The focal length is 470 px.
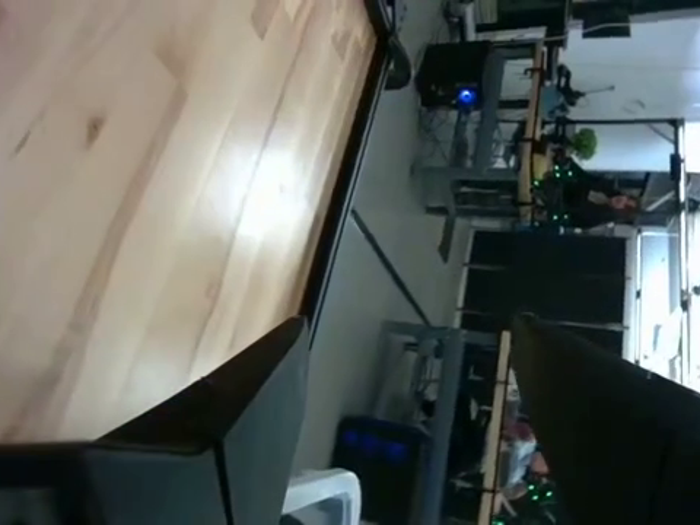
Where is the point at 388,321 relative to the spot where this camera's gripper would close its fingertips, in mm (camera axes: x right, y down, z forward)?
(251, 383, 3127)

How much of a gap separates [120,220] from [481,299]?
4566 mm

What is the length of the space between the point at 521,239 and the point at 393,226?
2.042m

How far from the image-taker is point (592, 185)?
4114mm

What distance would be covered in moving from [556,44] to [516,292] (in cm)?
220.5

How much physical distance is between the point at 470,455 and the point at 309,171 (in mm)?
2495

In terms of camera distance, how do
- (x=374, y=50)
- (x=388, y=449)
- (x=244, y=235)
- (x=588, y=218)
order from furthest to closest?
1. (x=588, y=218)
2. (x=388, y=449)
3. (x=374, y=50)
4. (x=244, y=235)

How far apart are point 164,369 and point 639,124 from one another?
524.3cm

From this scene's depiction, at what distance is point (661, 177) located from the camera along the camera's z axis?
437.3 cm

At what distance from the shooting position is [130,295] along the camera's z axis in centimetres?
31.2

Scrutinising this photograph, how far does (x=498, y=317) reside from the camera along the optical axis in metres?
4.493

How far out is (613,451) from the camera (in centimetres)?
6.7

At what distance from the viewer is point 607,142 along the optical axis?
450.5 centimetres

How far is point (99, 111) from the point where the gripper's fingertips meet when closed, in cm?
26.0

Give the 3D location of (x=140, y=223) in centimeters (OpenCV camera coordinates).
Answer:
(-13.6, -2.5, 31.5)

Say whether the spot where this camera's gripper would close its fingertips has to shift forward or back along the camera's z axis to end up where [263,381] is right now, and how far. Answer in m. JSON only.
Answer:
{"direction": "back", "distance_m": 0.033}

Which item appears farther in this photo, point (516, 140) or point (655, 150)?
point (655, 150)

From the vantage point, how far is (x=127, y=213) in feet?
1.002

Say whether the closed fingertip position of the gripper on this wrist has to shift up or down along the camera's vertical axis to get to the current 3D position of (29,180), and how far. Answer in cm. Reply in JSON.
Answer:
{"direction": "up", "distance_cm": 6.1}

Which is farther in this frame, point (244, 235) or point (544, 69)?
point (544, 69)

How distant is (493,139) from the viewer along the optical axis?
3.604 m

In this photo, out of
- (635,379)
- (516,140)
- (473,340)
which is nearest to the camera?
(635,379)

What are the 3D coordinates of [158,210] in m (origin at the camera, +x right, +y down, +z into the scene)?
(-0.130, -0.035, 0.328)

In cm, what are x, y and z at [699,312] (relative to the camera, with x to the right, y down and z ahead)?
(309.3, 44.5, 400.4)

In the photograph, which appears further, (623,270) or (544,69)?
(623,270)

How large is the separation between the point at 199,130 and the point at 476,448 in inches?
104.33

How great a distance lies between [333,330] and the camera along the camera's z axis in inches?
99.46
